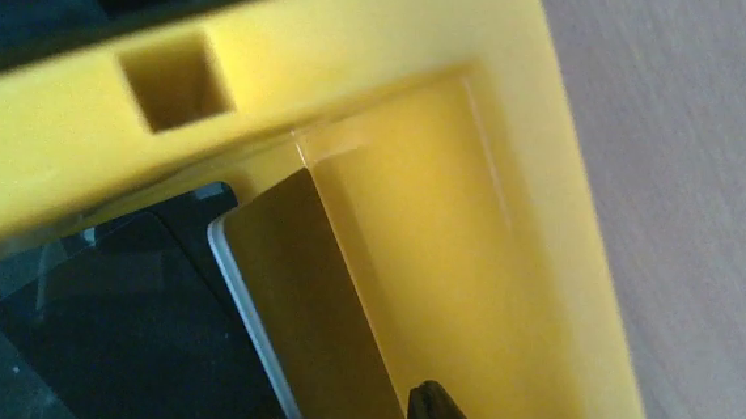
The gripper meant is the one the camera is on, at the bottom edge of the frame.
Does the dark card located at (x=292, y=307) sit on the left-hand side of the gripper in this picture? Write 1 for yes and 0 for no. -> 1
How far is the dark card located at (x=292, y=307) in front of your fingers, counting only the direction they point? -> ~7 mm
